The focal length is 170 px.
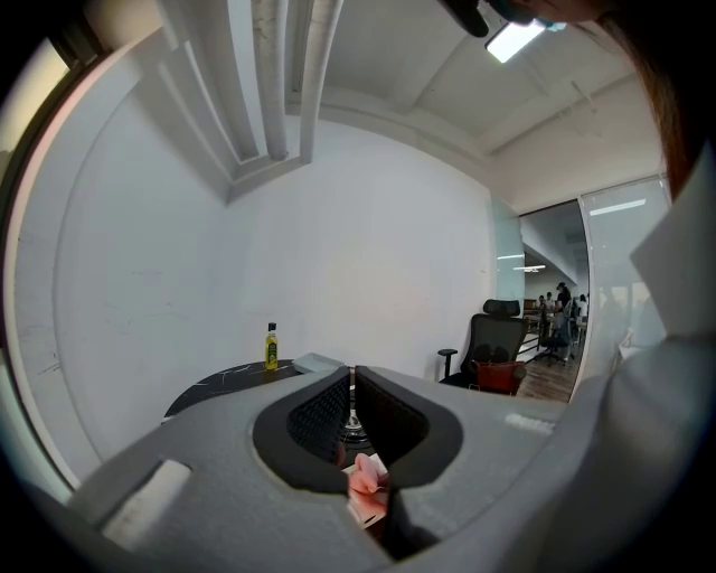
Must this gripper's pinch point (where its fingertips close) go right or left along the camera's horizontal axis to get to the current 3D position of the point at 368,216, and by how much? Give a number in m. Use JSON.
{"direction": "right", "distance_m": 0.092}

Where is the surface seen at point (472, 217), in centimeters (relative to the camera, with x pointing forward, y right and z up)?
(156.6, 128.5, 74.0)

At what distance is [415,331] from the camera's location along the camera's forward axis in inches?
51.60

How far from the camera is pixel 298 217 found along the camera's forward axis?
1.074 metres

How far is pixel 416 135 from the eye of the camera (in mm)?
1595

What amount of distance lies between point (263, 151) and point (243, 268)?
2.928ft

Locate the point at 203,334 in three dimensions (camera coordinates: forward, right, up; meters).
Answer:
(0.792, -0.914, -0.295)

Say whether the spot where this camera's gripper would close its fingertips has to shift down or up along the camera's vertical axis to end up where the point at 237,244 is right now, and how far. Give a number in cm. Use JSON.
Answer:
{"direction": "up", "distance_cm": 32.0}

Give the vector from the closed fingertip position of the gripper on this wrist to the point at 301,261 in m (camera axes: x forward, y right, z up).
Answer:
(0.970, -0.363, 0.210)

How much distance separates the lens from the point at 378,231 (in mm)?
1234

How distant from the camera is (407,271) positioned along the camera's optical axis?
51.06 inches

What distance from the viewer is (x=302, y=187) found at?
108.2 centimetres

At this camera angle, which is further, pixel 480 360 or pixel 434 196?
pixel 434 196

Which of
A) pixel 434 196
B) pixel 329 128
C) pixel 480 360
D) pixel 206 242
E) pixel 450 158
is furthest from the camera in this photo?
pixel 450 158

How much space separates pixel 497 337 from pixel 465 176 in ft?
5.925

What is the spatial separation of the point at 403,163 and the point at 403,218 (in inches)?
22.71

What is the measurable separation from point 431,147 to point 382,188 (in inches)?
49.39

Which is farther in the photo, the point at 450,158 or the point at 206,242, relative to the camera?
the point at 450,158

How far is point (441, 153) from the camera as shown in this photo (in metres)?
1.678

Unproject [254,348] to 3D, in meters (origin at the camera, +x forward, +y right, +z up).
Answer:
(0.984, -0.665, -0.421)

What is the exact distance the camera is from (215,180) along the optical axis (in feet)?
2.424

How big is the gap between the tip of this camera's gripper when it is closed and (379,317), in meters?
1.142

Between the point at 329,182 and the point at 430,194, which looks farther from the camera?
the point at 430,194

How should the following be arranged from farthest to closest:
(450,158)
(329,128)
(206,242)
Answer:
(450,158) > (329,128) > (206,242)

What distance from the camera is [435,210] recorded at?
1.406m

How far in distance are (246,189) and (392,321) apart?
1.434m

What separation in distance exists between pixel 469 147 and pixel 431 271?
237.8 centimetres
